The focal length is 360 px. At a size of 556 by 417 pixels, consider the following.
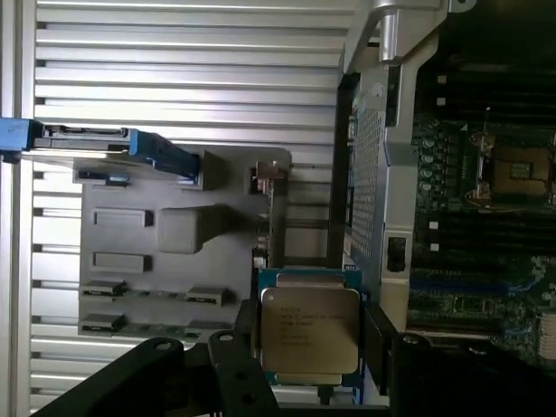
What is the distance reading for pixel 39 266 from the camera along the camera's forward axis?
1.276 ft

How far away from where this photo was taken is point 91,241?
1.225 ft

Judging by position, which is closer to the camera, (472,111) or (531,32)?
(531,32)

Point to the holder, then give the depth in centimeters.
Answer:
(172, 251), 23.2 centimeters

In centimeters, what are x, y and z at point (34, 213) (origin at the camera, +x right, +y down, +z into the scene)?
(-26.9, 0.5, 39.1)

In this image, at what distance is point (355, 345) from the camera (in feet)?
0.471

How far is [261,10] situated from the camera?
368mm

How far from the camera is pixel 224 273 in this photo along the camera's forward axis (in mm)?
367

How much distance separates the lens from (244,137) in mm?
374

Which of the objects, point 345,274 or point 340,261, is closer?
point 345,274

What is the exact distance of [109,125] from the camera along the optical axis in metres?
0.381

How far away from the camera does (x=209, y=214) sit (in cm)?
27.5

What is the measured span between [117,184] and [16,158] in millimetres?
118

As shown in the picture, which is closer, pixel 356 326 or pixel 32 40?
pixel 356 326

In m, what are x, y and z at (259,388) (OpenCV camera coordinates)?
(-0.004, 0.040, 0.078)

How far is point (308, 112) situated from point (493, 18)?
0.178 metres

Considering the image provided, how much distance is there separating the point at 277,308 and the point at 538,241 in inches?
12.59

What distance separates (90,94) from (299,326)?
0.360 m
